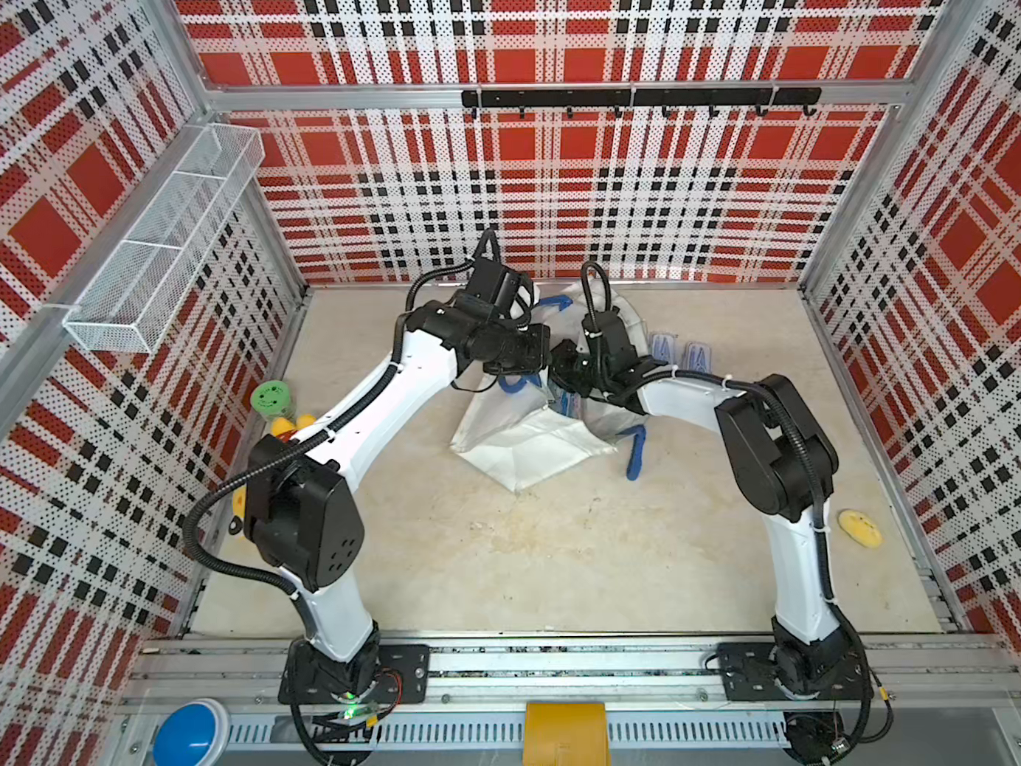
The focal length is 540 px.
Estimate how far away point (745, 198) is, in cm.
111.5
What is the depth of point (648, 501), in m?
0.915
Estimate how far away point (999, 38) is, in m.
0.768
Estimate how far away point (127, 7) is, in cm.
76.8
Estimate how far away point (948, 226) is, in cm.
86.4
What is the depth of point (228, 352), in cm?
100.7
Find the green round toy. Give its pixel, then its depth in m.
(271, 398), 0.995 m
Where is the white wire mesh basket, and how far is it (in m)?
(126, 306), 0.695 m
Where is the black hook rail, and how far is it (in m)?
(569, 99), 0.885 m
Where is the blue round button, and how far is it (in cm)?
(201, 721), 70.2 cm
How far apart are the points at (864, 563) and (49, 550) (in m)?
1.120
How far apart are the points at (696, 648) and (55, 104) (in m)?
1.097
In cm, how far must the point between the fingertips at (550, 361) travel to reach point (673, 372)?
20.7
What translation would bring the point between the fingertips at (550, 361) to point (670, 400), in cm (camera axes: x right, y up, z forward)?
15.0, -4.3, -14.2
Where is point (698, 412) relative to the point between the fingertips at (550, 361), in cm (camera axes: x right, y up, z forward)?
17.2, -5.3, -18.8
